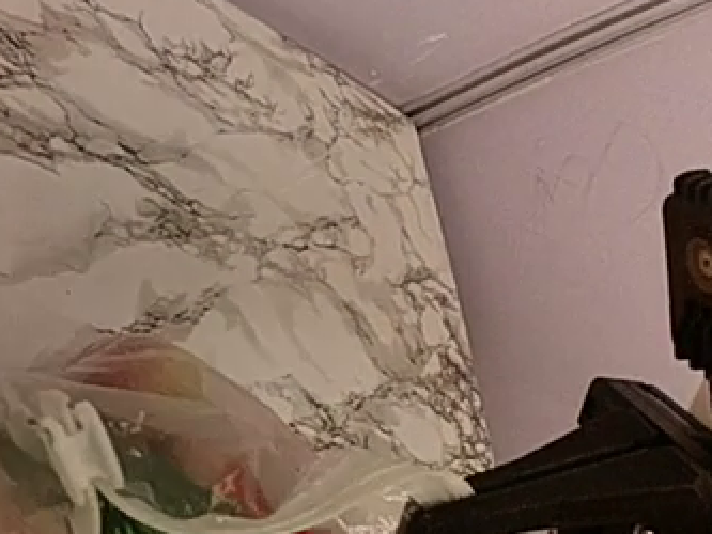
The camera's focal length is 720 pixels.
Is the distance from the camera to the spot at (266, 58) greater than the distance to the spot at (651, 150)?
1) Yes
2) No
2)
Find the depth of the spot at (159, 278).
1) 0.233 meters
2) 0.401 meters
2)
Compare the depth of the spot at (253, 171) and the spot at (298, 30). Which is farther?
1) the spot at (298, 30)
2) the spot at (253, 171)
1)
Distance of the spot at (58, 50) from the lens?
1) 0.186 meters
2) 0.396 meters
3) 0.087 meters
2)
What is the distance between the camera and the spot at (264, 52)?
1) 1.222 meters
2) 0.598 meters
2)
